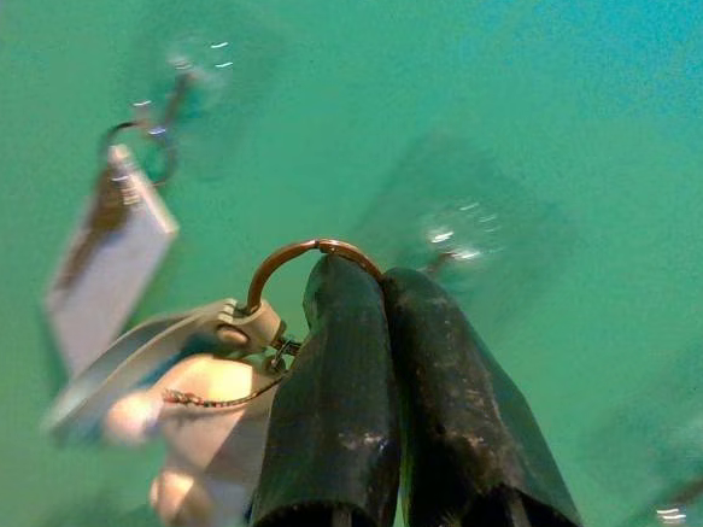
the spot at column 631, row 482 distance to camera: 17 cm
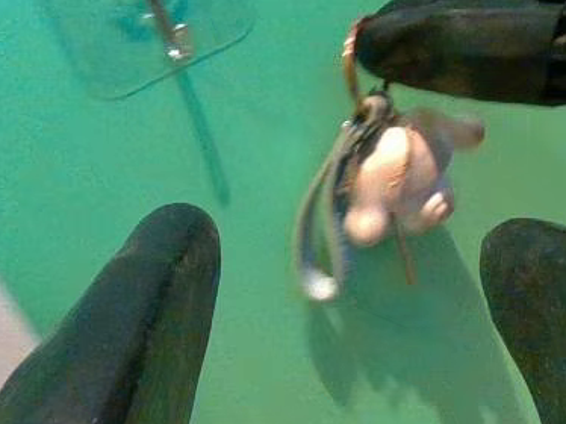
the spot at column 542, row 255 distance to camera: 9 cm
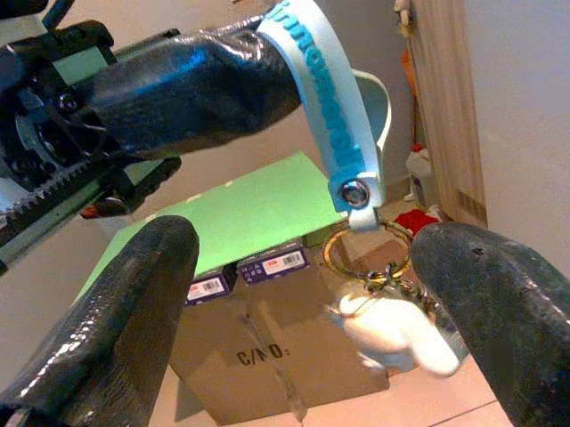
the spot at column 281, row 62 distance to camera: 8 cm
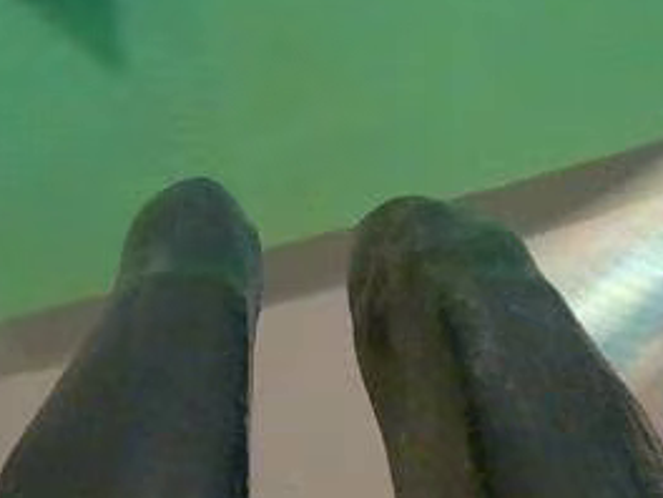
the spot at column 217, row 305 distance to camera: 8 cm
